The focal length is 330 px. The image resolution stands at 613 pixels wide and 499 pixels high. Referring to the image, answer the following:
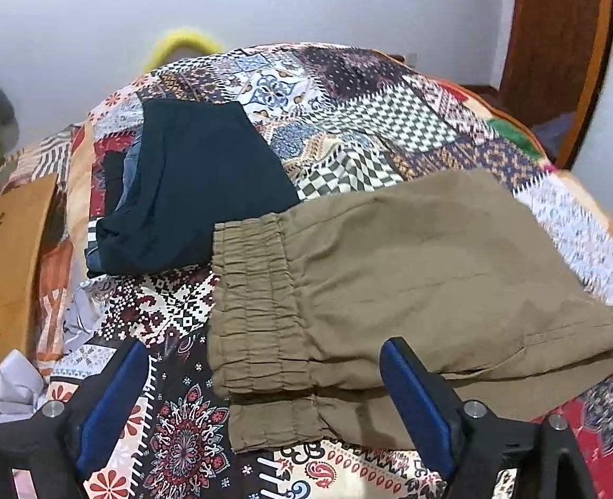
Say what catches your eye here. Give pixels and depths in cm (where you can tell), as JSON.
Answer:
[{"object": "wooden door", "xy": [554, 17]}, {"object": "elastic waistband", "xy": [256, 315], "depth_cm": 18.7}]

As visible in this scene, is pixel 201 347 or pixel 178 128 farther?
pixel 178 128

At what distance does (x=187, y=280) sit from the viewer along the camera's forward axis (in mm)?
376

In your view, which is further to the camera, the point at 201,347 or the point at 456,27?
the point at 456,27

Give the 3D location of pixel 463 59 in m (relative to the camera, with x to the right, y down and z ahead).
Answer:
(1.123, -1.283, 1.783)

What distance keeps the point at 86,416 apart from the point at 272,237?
0.189m

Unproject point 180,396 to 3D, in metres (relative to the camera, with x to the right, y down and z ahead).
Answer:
(-0.098, 0.117, 0.227)

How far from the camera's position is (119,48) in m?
1.036

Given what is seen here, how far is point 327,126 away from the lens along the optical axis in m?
0.492

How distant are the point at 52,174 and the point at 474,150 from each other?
851 millimetres

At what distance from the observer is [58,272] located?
1.382 ft

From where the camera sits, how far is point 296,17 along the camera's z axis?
4.150ft

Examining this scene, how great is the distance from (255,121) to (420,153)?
31.9cm

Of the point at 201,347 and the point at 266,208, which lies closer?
the point at 201,347

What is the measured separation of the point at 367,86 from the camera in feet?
2.082

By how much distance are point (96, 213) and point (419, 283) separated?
1.474 feet

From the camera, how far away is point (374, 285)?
0.695 feet

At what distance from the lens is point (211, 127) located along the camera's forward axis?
48.7 centimetres
